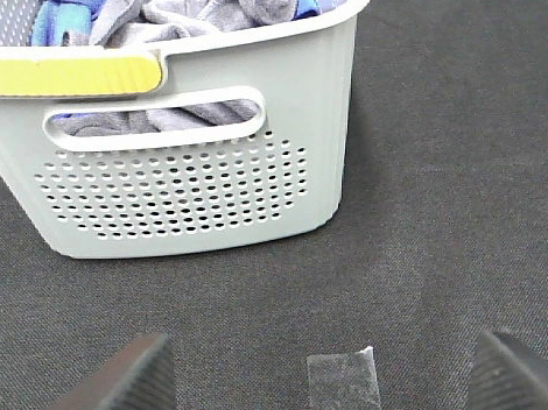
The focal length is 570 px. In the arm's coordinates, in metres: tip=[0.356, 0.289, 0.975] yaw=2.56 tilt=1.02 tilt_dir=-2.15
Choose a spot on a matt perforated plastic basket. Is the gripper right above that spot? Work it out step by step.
Matt perforated plastic basket: pixel (184, 191)
Going straight down, the gripper lands: below the image
Offset right in the image ≈ -0.086 m
Offset up in the image ≈ 0.197 m
Image right, in the arm's axes = (cos(yaw), sin(yaw)) = (cos(2.56), sin(2.56)) = (-0.836, 0.549)
Image up, in the arm's axes = (-sin(yaw), cos(yaw)) = (-0.549, -0.836)
Move = offset right × image right + offset up × image up = -0.086 × (-0.836, 0.549) + 0.197 × (-0.549, -0.836) = (-0.036, -0.212) m
Target = tip + move = (0.356, 0.289) + (-0.036, -0.212) = (0.320, 0.077) m
Length of the move = √((-0.036)² + (-0.212)²) = 0.215 m
Lined up (within 0.02 m)? 0.215 ≥ 0.02, so no
